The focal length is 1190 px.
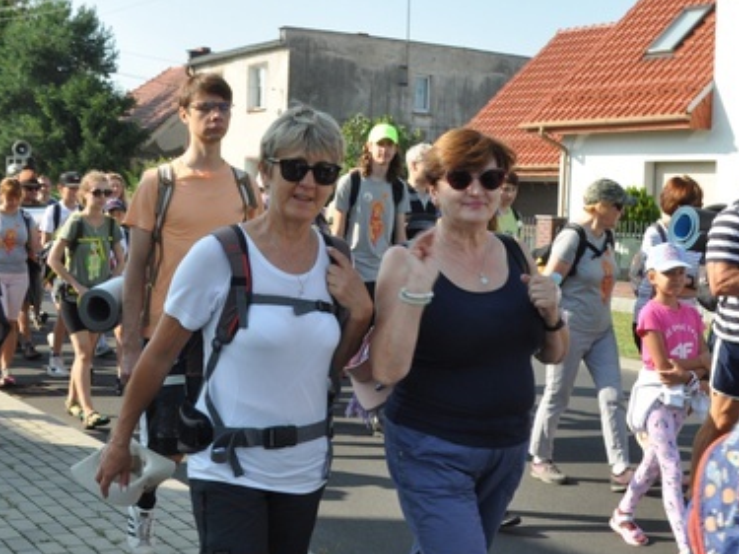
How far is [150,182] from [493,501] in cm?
203

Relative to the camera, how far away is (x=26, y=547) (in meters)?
5.64

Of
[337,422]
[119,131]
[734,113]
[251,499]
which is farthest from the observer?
[119,131]

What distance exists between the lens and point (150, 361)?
3295 millimetres

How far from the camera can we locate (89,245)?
991 cm

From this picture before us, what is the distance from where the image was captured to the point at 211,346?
10.7ft

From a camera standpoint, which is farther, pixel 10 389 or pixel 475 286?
pixel 10 389

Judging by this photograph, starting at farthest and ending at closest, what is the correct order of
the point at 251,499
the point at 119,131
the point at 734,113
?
the point at 119,131, the point at 734,113, the point at 251,499

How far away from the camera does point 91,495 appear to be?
6.74 m

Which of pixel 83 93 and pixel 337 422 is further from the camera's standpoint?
pixel 83 93

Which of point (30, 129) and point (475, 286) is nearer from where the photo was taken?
point (475, 286)

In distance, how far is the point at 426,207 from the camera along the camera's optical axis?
360 inches

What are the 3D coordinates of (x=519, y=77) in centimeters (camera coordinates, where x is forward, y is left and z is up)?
(3102, -392, 521)

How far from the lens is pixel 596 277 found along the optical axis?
23.6 feet

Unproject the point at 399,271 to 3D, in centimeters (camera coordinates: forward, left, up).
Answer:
(352, -9, 2)

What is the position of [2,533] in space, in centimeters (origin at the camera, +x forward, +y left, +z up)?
(587, 181, -127)

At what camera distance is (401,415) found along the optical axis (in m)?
3.58

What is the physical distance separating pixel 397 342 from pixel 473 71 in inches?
1702

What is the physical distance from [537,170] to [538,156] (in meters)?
0.56

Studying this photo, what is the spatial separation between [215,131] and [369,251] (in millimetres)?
3892

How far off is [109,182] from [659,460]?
5.81 metres

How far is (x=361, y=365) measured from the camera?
357 centimetres

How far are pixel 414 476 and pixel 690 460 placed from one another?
433 centimetres
